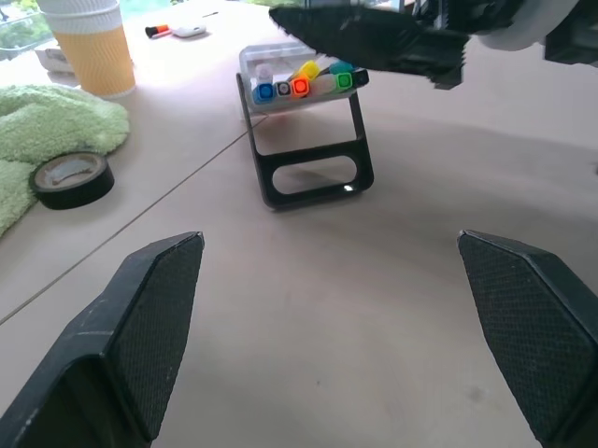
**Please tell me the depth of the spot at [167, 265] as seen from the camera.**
Roughly 3.0 inches

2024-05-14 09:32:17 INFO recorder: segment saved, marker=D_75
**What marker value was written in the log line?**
The marker value in the log line is D_75.

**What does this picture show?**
It shows a gripper's view of a light-coloured table with a black stand holding colourful items, a roll of tape, a green cloth and a paper cup.

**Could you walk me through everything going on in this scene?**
A pale tabletop holds a black stand with a clear container of colourful items, and a roll of black tape sits near a light green cloth on the left. A paper cup and a few small things are further back, with greenery beyond the table's edge. Two dark gripper fingers frame the bottom of the view, and a dark, blurry object reaches in from the upper right.

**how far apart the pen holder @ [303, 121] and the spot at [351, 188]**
Roughly 4.3 inches

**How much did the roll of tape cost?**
I can't tell the price of the tape from a photo.

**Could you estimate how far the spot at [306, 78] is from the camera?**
Roughly 8.2 inches

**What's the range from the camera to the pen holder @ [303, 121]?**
Roughly 12.9 inches

